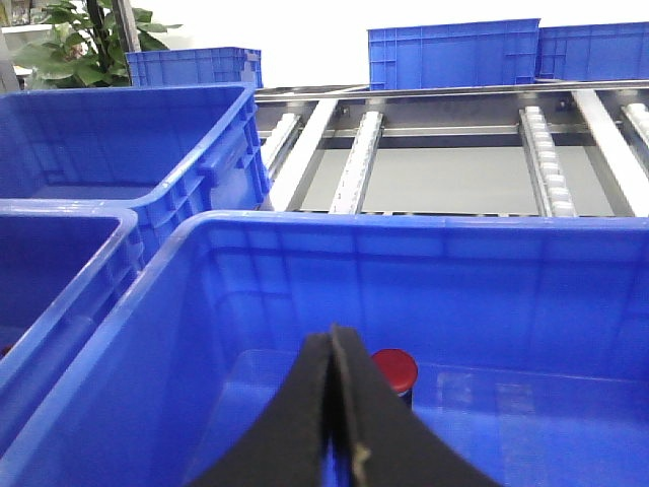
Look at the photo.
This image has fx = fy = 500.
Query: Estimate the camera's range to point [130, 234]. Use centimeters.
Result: roughly 42.3 cm
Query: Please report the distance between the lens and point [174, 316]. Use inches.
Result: roughly 15.2 in
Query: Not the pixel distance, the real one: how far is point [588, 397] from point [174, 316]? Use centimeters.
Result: roughly 34.6 cm
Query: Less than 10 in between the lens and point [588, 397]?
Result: no
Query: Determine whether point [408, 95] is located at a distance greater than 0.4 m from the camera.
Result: yes
